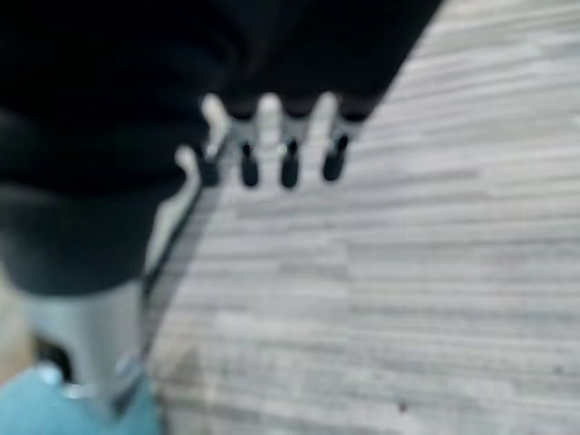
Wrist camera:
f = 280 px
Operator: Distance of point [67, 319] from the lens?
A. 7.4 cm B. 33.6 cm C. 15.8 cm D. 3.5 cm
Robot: A
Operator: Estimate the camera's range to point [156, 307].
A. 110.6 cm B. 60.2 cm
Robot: B
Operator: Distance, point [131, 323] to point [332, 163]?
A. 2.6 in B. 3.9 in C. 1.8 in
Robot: B
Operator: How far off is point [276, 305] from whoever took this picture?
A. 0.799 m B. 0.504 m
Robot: B
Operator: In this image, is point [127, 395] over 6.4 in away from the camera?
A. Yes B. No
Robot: B
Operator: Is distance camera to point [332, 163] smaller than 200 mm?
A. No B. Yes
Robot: B
